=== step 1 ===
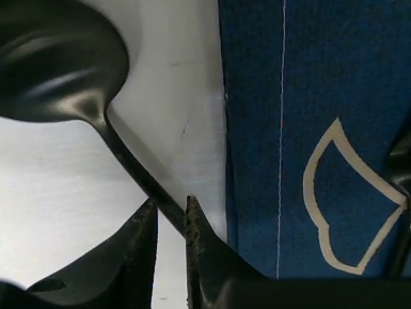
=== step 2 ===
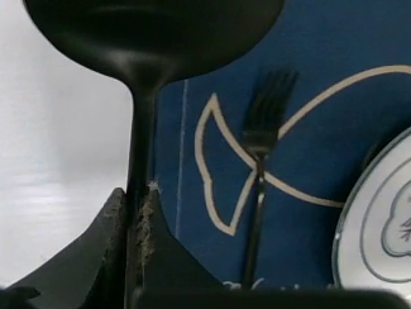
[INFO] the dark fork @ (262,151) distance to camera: 32.6 cm
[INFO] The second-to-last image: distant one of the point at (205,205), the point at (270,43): The point at (205,205)
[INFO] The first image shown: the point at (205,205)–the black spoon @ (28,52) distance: 8.9 cm
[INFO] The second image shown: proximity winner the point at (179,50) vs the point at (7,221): The point at (179,50)
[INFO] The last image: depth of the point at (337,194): 36.8 cm
